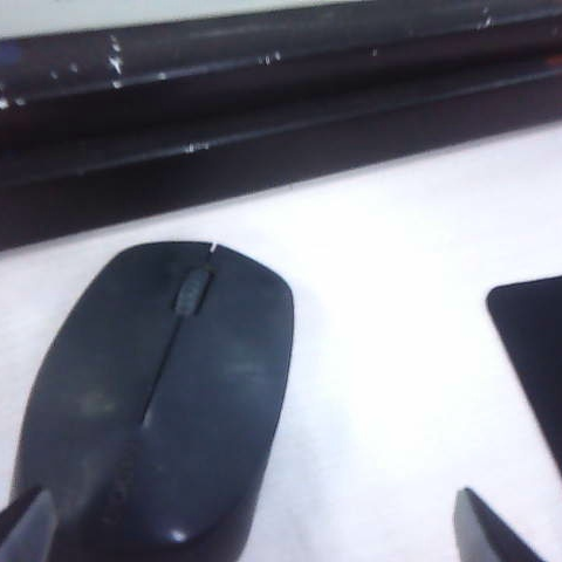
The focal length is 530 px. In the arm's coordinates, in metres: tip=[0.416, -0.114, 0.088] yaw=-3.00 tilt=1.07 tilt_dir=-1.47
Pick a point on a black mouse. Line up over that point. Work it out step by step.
Black mouse: pixel (158, 392)
Spot straight below the gripper: (249, 521)
Error right in the image: about -0.023 m
Error up in the image: about 0.024 m
Image right, in the arm's axes = (cos(yaw), sin(yaw)) = (cos(-3.00), sin(-3.00)) = (-0.990, -0.141)
Image up, in the arm's axes = (-sin(yaw), cos(yaw)) = (0.141, -0.990)
Move = error right * image right + error up * image up = -0.023 * (-0.990, -0.141) + 0.024 * (0.141, -0.990) = (0.026, -0.021) m
Target = tip + move = (0.416, -0.114) + (0.026, -0.021) = (0.442, -0.135) m
Distance to move = sqrt(0.026^2 + (-0.021)^2) = 0.033 m
Lined up before moving (within 0.02 m)? 0.033 >= 0.02, so no
